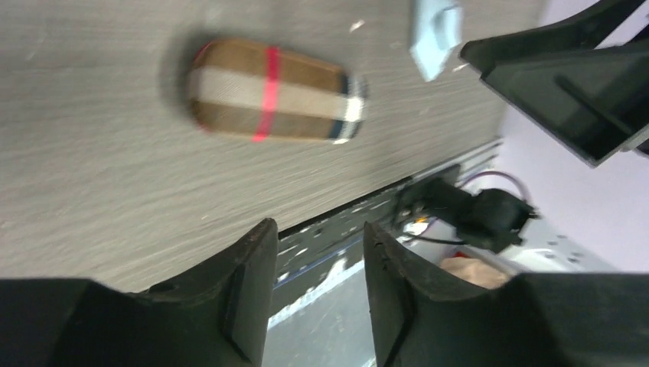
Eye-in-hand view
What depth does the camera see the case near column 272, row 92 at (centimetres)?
Estimated at 20.8 centimetres.

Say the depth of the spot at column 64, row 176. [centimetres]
Approximately 17.9 centimetres.

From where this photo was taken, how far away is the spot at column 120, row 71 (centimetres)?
Maybe 17.8 centimetres.

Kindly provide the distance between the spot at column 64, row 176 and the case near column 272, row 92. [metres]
0.125 metres

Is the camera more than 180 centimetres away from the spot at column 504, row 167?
no

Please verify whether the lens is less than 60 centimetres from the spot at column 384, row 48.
yes

